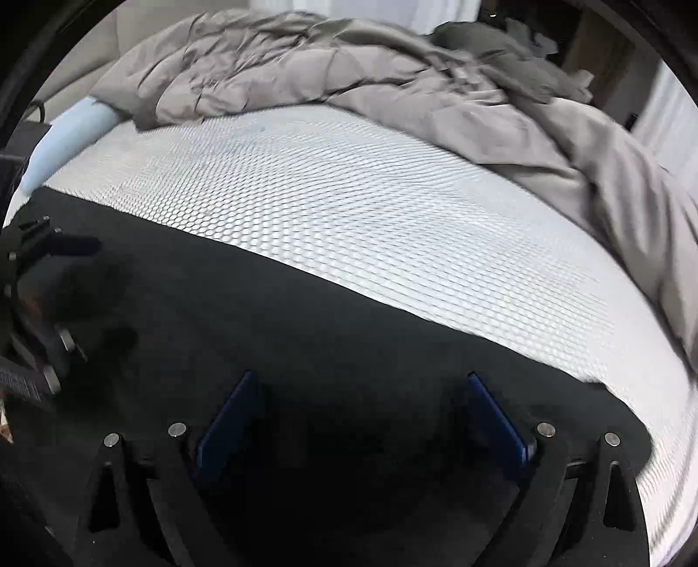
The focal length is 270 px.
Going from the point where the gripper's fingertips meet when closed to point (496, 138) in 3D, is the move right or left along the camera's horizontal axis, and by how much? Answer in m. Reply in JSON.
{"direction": "right", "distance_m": 0.228}

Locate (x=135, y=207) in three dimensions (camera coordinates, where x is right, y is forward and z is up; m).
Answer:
(-0.235, 0.198, 0.094)

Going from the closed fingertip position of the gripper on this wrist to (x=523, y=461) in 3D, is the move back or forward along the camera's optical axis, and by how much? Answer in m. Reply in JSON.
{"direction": "back", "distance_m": 0.074}

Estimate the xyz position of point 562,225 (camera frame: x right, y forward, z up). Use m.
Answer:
(0.310, 0.301, 0.106)

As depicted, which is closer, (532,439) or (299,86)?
(532,439)

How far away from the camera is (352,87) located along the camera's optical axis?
0.407m

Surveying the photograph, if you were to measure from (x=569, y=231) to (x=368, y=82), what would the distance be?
1.478 ft

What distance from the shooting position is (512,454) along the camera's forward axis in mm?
61

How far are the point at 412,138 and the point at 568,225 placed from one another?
0.292 meters

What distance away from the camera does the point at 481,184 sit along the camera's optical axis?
0.322 m

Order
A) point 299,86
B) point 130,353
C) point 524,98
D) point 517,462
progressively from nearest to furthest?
point 517,462, point 130,353, point 524,98, point 299,86

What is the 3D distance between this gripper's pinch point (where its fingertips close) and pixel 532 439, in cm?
8.8

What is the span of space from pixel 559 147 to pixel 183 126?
2.331 ft

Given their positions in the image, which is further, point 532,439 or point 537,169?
point 537,169

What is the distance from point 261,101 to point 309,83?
0.103 m

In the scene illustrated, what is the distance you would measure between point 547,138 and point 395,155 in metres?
0.295

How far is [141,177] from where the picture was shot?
0.241 metres

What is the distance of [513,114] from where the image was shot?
0.324m

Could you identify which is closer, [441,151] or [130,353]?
[130,353]

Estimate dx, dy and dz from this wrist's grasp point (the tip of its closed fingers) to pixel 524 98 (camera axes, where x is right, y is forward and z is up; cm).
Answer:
(31.1, 18.4, 40.2)

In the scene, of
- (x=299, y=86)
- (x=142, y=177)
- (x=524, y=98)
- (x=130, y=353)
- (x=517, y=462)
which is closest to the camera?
(x=517, y=462)

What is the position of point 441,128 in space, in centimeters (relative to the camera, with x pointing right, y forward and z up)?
(14.4, 36.6, 28.1)

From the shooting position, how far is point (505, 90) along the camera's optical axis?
0.335 m

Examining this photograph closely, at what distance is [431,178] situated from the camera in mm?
301

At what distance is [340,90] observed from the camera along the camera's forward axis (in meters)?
0.415

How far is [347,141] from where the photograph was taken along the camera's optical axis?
0.338 m

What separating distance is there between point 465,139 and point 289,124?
0.292 meters
